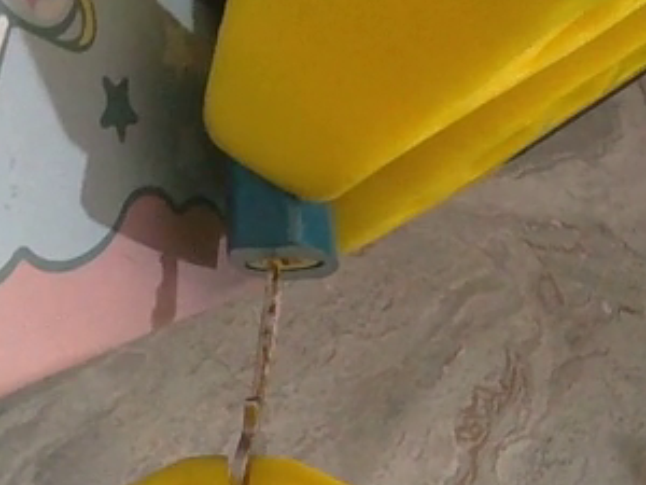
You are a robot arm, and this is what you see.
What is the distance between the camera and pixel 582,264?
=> 371 millimeters
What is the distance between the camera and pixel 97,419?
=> 216 millimeters
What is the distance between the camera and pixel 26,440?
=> 203 millimeters
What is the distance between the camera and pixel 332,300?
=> 283 millimeters
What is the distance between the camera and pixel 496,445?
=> 287 millimeters
